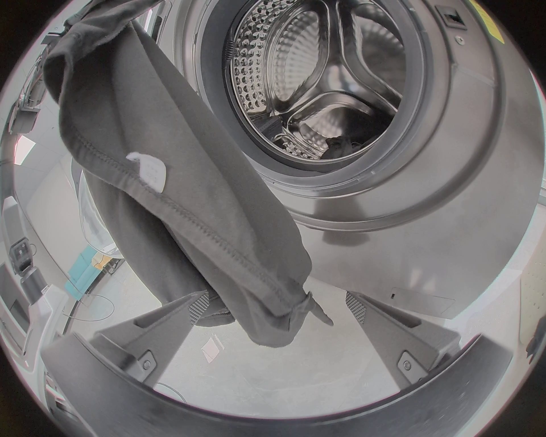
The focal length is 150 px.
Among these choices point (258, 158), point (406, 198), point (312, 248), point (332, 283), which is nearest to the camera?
point (406, 198)

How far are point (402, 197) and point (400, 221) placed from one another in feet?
0.103

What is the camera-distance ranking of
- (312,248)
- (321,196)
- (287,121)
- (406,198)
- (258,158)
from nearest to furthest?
(406,198)
(321,196)
(258,158)
(312,248)
(287,121)

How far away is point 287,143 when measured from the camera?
0.466 m

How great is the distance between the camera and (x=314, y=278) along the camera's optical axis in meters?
0.412

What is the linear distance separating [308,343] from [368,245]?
0.904 feet

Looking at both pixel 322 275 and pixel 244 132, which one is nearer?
pixel 244 132

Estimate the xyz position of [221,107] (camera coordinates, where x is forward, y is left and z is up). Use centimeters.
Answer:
(23.2, 9.7, 20.9)

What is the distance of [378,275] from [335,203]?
0.162m

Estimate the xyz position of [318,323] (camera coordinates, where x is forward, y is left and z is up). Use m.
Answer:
(0.310, -0.112, -0.262)

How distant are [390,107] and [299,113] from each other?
0.280 meters

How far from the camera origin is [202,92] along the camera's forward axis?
0.648ft

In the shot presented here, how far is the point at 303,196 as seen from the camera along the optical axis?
227 mm

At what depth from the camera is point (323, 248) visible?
0.909ft

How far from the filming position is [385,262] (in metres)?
0.193

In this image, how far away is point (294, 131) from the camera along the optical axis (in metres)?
0.459

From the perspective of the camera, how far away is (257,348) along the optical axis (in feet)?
1.019

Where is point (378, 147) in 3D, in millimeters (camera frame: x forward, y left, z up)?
(117, -103, 69)

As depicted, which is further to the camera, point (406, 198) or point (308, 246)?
point (308, 246)

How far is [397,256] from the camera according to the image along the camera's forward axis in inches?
6.70

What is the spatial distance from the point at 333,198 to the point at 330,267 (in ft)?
0.601

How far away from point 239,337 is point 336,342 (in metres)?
0.268

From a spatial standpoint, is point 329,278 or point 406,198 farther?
point 329,278
